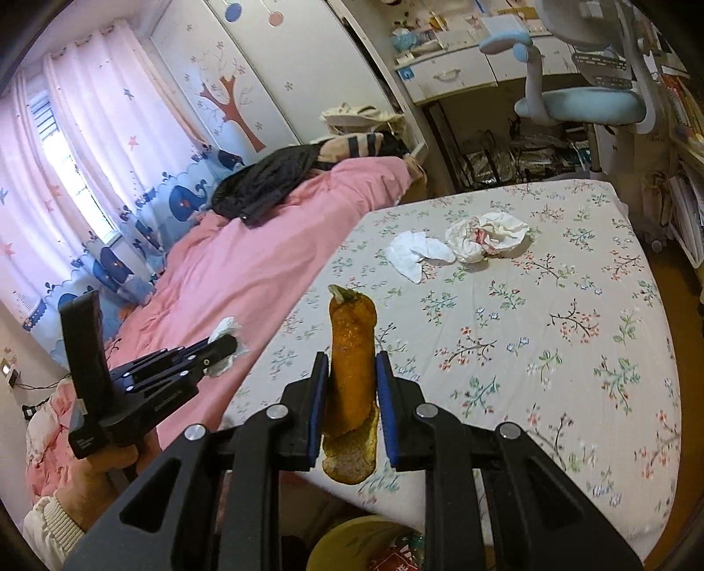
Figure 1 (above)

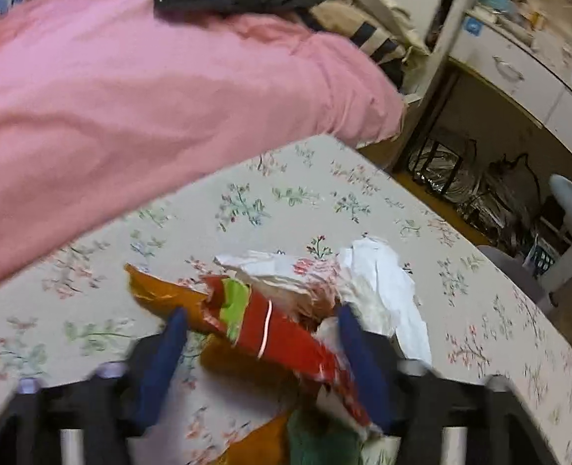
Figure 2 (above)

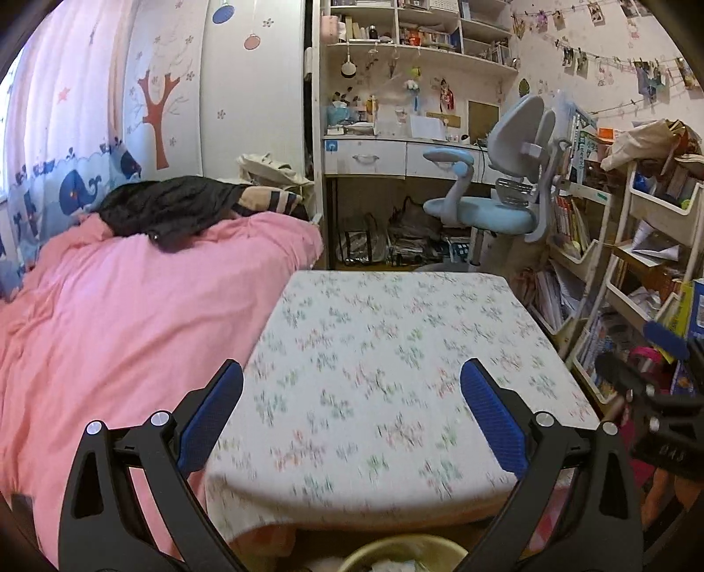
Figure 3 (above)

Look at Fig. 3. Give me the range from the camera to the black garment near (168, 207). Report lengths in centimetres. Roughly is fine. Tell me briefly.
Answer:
78 centimetres or so.
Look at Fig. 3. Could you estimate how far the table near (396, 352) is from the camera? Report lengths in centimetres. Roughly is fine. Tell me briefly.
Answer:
Roughly 40 centimetres from the viewpoint.
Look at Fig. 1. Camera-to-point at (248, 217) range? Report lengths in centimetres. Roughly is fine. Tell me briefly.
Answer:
The camera is 77 centimetres from the point at (248, 217).
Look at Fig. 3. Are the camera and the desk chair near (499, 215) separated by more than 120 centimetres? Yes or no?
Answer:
No.
